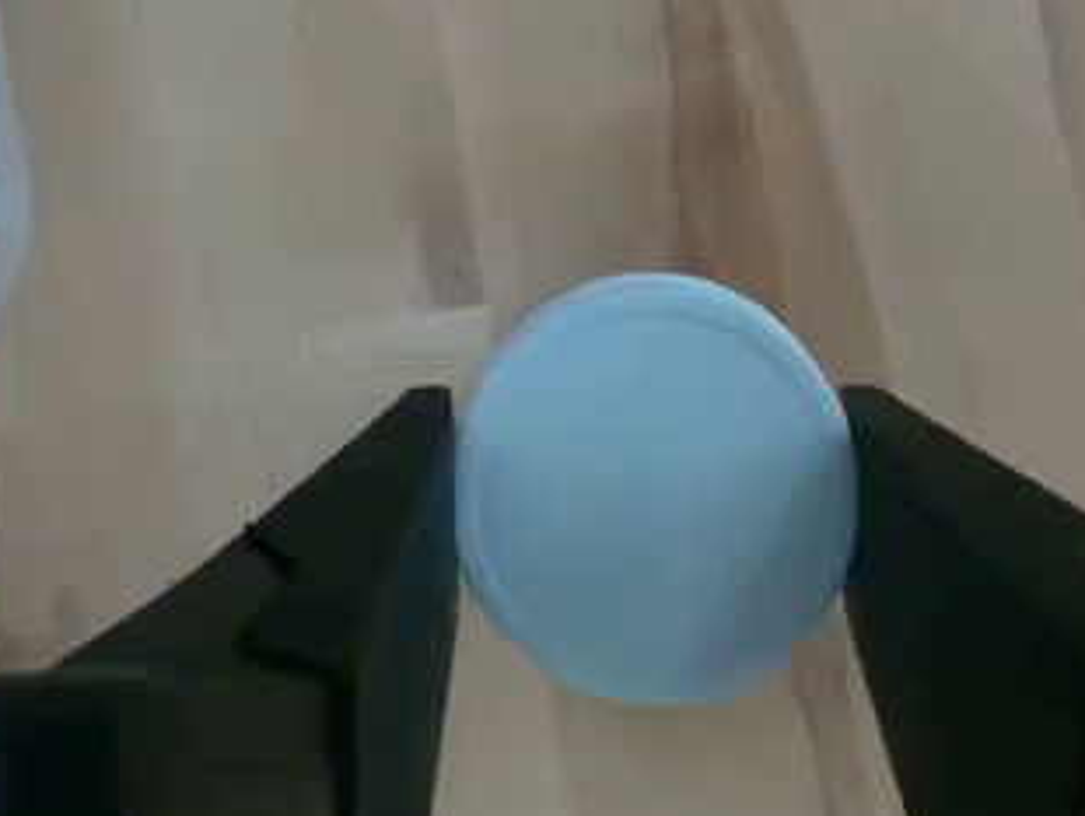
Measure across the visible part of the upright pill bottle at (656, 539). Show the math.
Actual size ≈ 3.6 cm
Edge pixels: (656, 274), (656, 702)
Apparent size = 702 - 274 = 428 px
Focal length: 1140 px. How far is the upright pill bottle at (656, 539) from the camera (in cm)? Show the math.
Distance from the camera = focal length * actual size / apparent size = 1140 * 3.6 / 428 = 9.6 cm
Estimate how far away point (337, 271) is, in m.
0.177
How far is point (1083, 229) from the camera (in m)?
0.165
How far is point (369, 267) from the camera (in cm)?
17.6
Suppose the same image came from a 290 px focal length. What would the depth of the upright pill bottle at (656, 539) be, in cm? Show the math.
Distance from the camera = focal length * actual size / apparent size = 290 * 3.6 / 428 = 2.4 cm
